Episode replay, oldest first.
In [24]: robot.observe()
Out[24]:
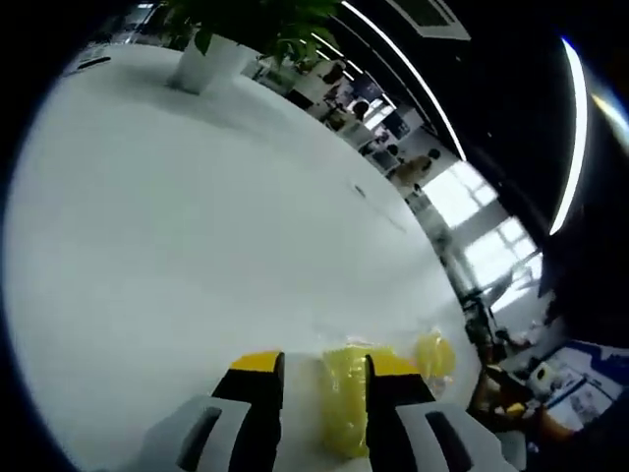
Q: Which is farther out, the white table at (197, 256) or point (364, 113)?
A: Point (364, 113) sits farther back.
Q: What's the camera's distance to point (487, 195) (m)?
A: I'd say 3.78 m.
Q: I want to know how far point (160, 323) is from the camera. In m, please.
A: Roughly 0.09 m from the viewpoint.
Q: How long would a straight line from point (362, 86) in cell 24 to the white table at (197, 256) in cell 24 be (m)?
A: roughly 3.49 m
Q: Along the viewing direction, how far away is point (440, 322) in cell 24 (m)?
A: Roughly 0.45 m from the viewpoint.
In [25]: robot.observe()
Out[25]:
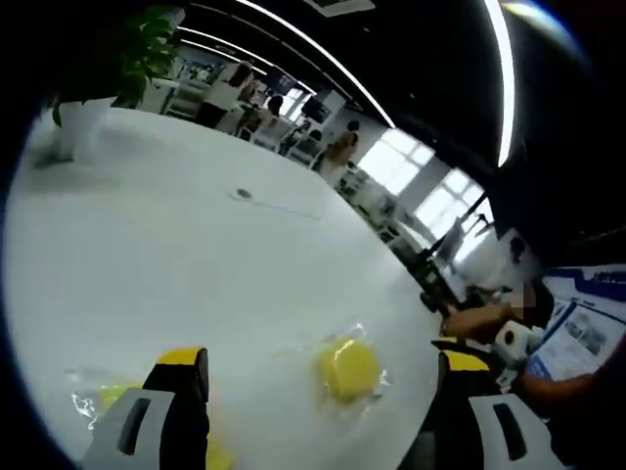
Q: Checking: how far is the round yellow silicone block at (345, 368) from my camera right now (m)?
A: It's 0.21 m away.
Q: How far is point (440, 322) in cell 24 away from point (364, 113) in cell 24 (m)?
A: That's roughly 2.89 m.
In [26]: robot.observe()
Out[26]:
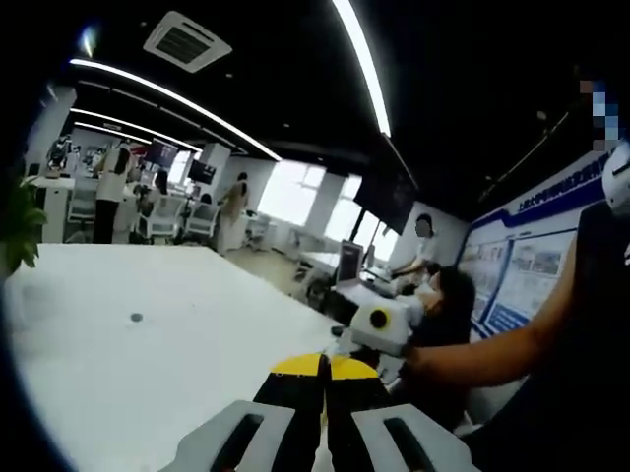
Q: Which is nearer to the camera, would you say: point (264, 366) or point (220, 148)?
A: That would be point (264, 366).
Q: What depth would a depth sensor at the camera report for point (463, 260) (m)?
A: 3.46 m.
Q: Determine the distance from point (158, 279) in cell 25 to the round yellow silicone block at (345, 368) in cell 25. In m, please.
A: ~0.24 m
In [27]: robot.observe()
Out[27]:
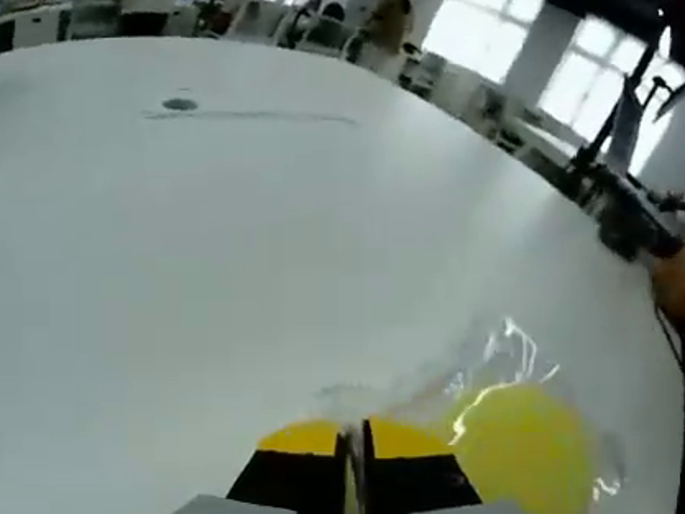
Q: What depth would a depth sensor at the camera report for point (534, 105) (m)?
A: 3.73 m from the camera.
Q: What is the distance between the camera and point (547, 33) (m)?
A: 3.31 m.
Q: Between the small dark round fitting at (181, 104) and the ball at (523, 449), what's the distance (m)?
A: About 0.43 m.
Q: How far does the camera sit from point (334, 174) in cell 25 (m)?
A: 3.90 m or so.
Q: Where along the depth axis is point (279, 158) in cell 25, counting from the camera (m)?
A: I'd estimate 0.96 m.
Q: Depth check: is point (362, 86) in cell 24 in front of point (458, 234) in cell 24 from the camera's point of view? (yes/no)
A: yes
